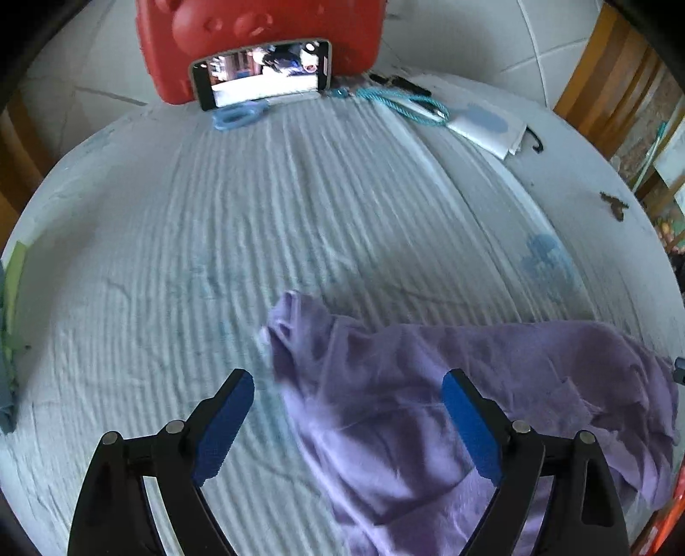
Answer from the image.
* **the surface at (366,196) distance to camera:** 174 mm
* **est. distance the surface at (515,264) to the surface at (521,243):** 25 mm
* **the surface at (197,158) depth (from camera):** 189 mm
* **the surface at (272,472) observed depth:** 105 mm
